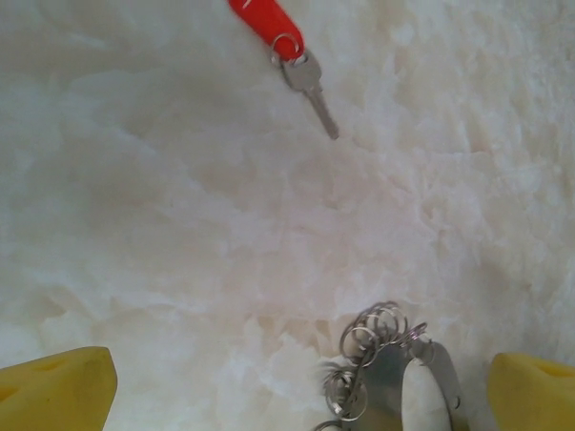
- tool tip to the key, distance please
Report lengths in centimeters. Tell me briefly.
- Measured from the fingertips, the key is 16.7 centimetres away.
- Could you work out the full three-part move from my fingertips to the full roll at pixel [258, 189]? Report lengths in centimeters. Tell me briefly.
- I'd need a view that shows the full roll, and this one doesn't.
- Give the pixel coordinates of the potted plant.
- I don't see any potted plant in this image.
